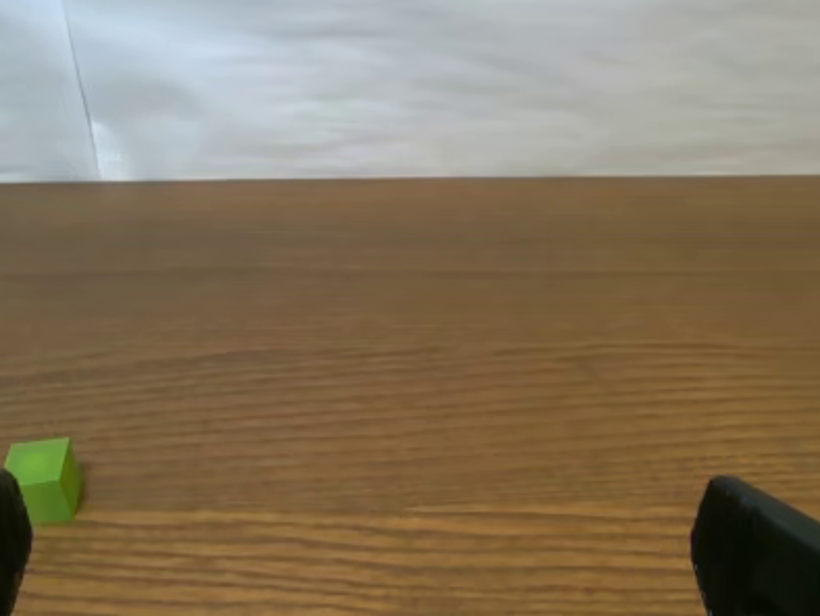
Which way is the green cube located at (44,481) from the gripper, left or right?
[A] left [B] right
[A]
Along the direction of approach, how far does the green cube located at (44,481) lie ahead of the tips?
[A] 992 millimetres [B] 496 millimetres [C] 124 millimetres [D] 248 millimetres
[C]
